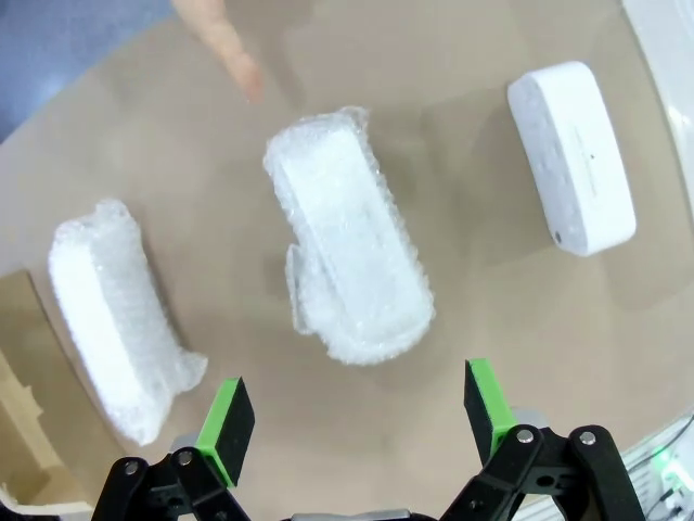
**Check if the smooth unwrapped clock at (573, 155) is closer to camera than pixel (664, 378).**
yes

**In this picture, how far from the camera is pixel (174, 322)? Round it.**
About 32 cm.

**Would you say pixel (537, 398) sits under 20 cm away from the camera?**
no

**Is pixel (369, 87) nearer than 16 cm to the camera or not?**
no

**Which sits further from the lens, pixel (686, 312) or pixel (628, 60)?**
Pixel (686, 312), by depth.

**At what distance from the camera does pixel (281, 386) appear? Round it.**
Roughly 33 cm from the viewpoint.

